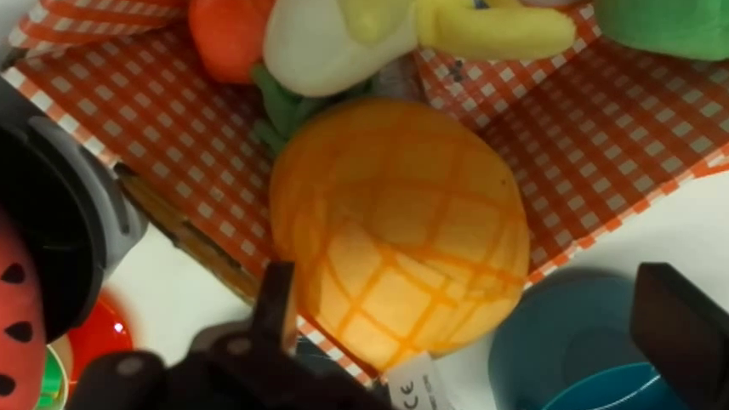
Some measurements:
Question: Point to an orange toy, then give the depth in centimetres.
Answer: (403, 231), 17.9 centimetres

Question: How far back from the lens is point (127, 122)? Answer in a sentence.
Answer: I'd say 21.6 centimetres.

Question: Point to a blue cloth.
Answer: I can't spot any blue cloth.

